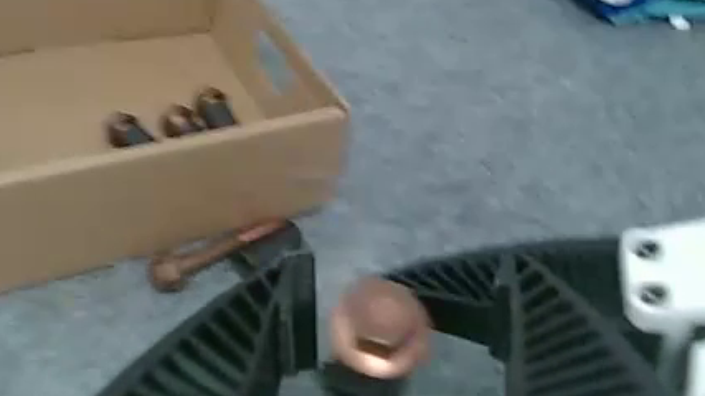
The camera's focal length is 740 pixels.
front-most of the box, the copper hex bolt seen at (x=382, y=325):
The copper hex bolt
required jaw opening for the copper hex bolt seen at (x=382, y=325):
2.1 cm
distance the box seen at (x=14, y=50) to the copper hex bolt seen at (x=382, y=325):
39.4 cm
